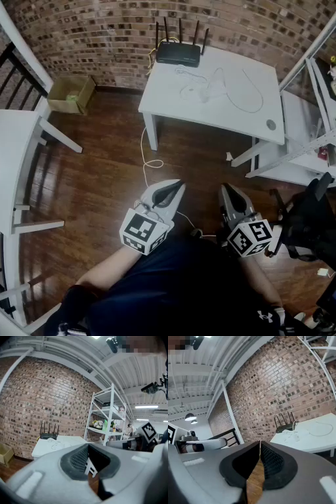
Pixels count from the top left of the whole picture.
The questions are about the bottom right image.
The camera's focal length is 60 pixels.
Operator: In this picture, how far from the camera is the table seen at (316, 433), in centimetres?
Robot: I'd say 37.7 centimetres.
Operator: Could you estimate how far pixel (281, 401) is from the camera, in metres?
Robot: The camera is 0.889 metres from pixel (281, 401).
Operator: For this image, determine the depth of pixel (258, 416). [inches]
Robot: Somewhere near 51.0 inches.
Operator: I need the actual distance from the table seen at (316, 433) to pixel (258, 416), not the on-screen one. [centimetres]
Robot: roughly 102.8 centimetres
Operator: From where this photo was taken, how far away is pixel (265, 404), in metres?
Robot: About 1.100 metres from the camera.
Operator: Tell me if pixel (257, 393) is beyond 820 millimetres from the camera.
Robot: Yes.
